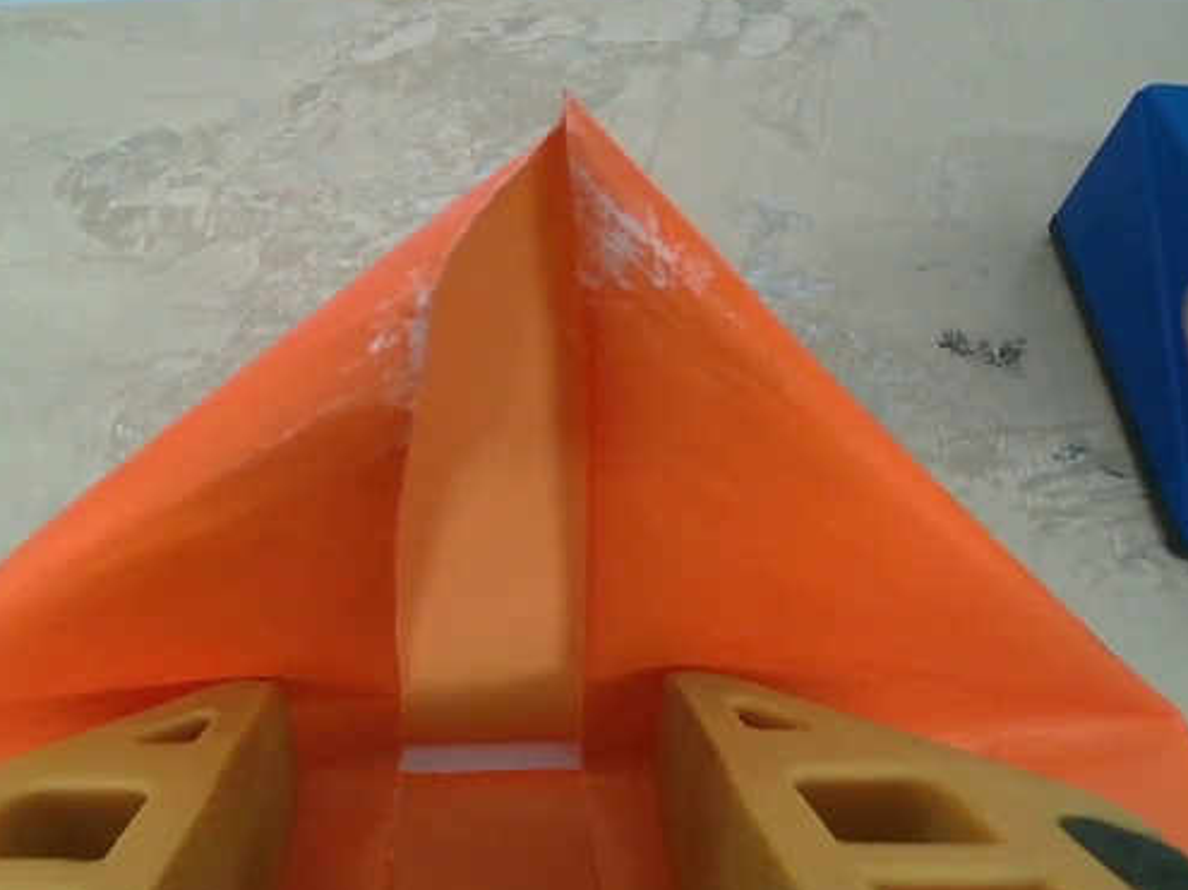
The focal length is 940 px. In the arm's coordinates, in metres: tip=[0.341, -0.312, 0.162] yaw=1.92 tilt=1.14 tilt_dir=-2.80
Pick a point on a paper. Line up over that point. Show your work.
Paper: pixel (711, 507)
Going straight down, the gripper lands at: (468, 721)
Offset right in the image ~ 0.021 m
Offset up in the image ~ 0.013 m
Image right, in the arm's axes = (cos(yaw), sin(yaw)) = (cos(1.92), sin(1.92)) = (-0.342, 0.940)
Image up, in the arm's axes = (-sin(yaw), cos(yaw)) = (-0.940, -0.342)
Move = offset right * image right + offset up * image up = 0.021 * (-0.342, 0.940) + 0.013 * (-0.940, -0.342) = (-0.019, 0.015) m
Goal = tip + move = (0.341, -0.312) + (-0.019, 0.015) = (0.322, -0.297) m
Distance to move = sqrt((-0.019)**2 + 0.015**2) = 0.024 m
Already lined up (within 0.02 m)? 0.024 >= 0.02, so no
